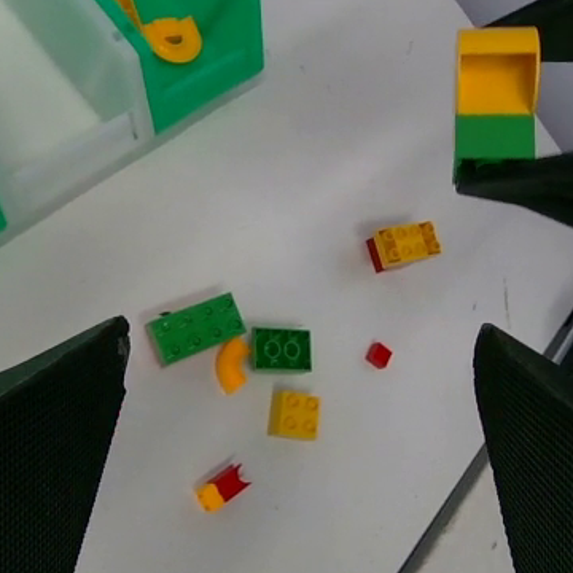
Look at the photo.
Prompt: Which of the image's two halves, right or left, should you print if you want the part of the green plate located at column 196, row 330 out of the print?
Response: right

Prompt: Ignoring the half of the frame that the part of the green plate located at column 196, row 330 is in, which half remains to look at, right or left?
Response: right

